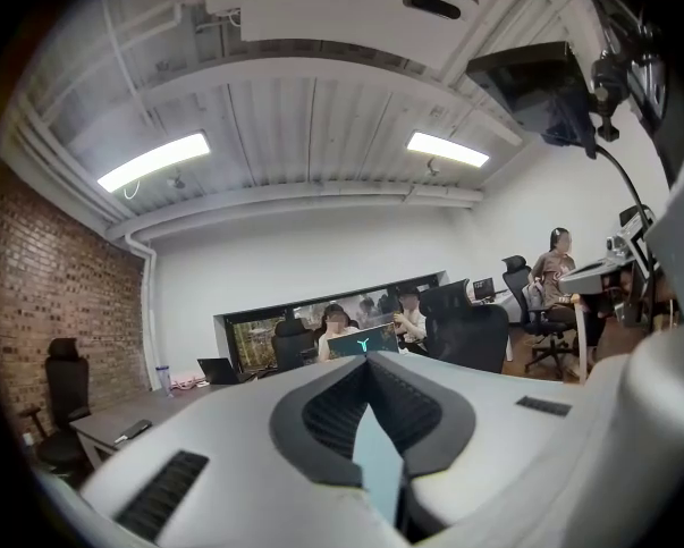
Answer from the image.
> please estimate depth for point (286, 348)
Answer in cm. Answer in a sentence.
It's 168 centimetres away.
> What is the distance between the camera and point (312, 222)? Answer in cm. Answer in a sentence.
I'd say 230 centimetres.
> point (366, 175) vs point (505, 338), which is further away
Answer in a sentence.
My answer is point (366, 175).
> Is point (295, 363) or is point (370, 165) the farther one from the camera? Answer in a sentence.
Point (370, 165) lies farther out.
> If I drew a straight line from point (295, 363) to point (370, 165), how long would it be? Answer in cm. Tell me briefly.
Roughly 254 centimetres.
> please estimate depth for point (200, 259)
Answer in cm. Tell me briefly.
190 centimetres, roughly.
